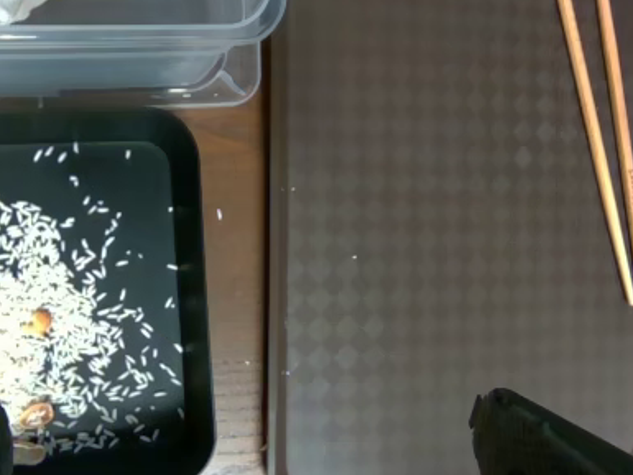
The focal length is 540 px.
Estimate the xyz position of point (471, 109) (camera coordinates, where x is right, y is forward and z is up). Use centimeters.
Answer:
(9.7, 35.8, 8.2)

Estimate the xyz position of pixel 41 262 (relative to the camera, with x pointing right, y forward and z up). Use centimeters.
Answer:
(-14.4, 26.3, -1.3)

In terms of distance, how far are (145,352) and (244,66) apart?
170 mm

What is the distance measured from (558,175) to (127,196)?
0.924ft

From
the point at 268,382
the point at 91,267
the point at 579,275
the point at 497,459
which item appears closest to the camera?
the point at 497,459

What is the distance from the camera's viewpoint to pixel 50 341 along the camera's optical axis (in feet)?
0.865

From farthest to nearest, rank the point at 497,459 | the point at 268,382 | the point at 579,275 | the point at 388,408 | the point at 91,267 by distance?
the point at 579,275 → the point at 388,408 → the point at 268,382 → the point at 91,267 → the point at 497,459

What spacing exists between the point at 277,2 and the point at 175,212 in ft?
0.428

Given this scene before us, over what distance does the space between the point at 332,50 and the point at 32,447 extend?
0.918ft

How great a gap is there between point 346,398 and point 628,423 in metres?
0.213

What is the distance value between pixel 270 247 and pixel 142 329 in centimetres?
8.5

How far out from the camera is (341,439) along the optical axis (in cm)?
32.4

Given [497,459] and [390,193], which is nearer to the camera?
[497,459]

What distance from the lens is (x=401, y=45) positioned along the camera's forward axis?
34.1 centimetres

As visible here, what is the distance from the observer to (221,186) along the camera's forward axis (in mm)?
300

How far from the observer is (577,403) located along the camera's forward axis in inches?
15.24

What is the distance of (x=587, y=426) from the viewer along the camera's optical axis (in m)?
0.391

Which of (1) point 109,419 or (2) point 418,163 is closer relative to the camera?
(1) point 109,419

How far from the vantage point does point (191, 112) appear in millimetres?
294

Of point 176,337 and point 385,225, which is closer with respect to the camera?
point 176,337

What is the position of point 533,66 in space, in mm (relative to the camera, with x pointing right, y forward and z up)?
(141, 376, 113)

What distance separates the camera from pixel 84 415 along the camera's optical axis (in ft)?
0.884

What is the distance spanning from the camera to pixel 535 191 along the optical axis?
0.375 metres
